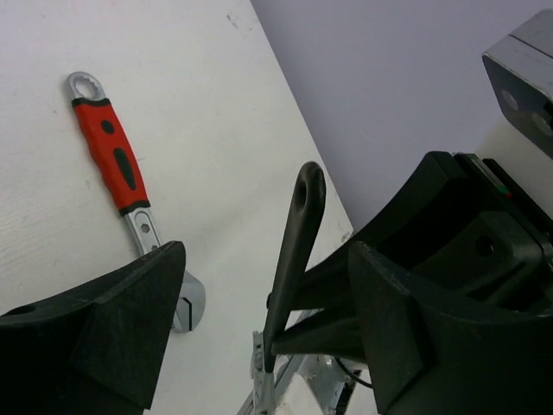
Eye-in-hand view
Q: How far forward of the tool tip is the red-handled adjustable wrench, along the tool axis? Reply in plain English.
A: Around 5.6 inches forward.
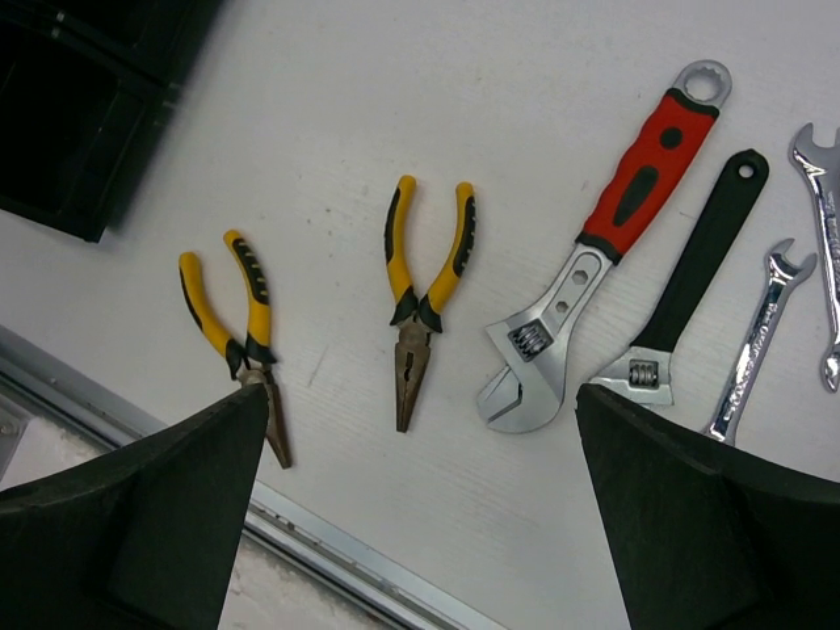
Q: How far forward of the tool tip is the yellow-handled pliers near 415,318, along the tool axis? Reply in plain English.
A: Around 5.3 inches forward.
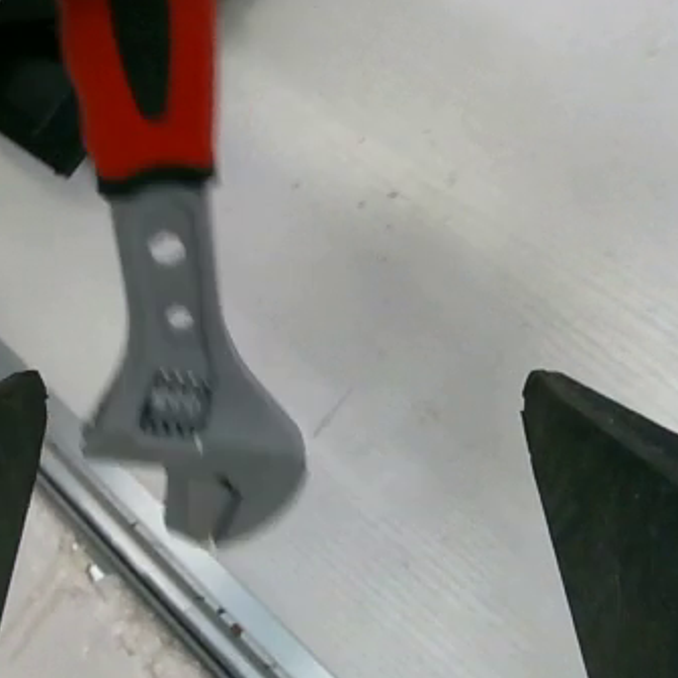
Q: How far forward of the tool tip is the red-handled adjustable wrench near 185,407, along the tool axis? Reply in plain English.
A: Around 1.0 inches forward.
